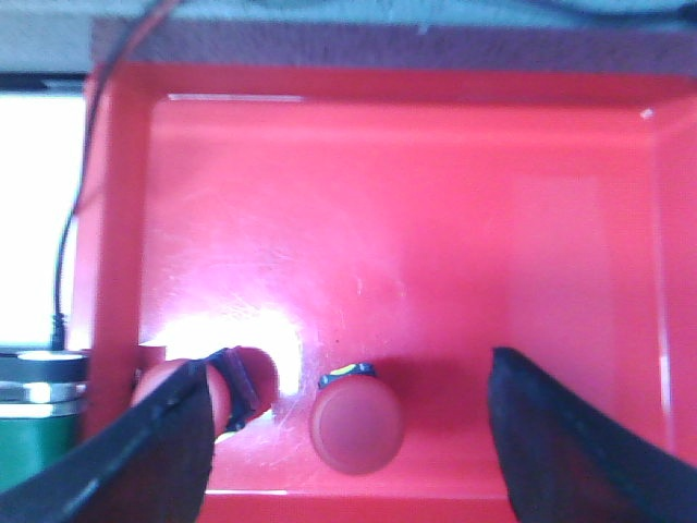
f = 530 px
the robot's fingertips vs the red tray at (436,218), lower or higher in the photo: lower
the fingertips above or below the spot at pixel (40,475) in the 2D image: above
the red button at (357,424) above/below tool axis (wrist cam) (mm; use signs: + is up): -68
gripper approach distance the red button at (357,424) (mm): 75
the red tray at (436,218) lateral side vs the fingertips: right
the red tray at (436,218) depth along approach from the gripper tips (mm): 190
